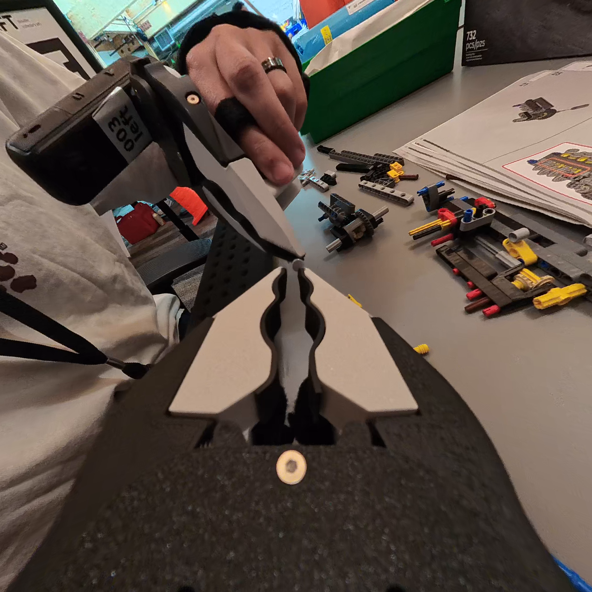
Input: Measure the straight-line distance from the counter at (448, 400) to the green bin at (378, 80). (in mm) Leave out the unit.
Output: 548
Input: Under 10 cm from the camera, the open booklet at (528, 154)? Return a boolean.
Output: False
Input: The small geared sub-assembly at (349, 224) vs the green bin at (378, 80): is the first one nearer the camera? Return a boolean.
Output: True
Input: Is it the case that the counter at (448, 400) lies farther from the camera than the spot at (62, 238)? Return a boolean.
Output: False
